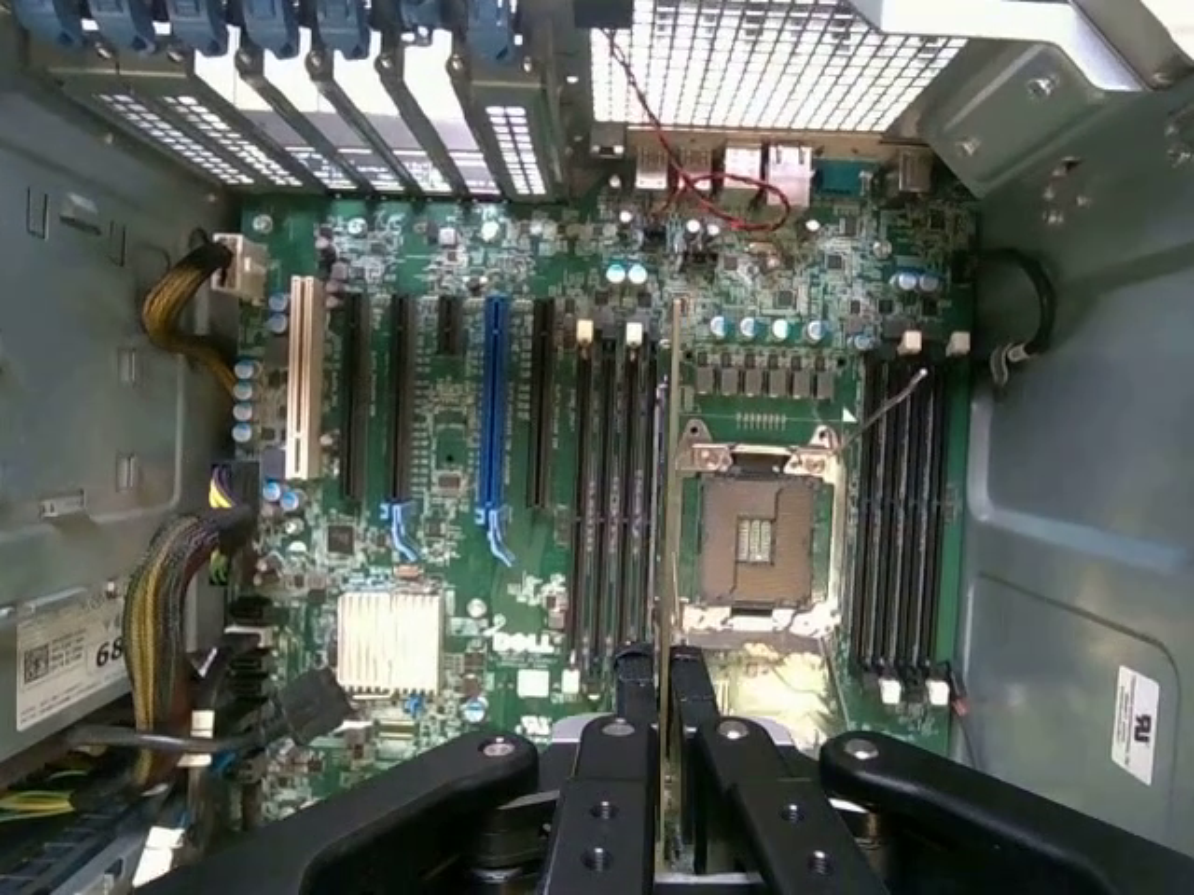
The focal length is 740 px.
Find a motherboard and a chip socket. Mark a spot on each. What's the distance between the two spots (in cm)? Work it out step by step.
Motherboard: pixel (549, 437), depth: about 31.7 cm
Chip socket: pixel (756, 523), depth: about 31.9 cm
Difference across the image: about 9.7 cm
Depth difference = 31.9 - 31.7 = 0.2 cm
Total distance = sqrt(difference across the image^2 + depth difference^2) = sqrt(9.7^2 + 0.2^2) = 9.7 cm
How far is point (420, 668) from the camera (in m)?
0.319
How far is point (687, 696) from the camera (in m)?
0.128
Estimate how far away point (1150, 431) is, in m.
0.207
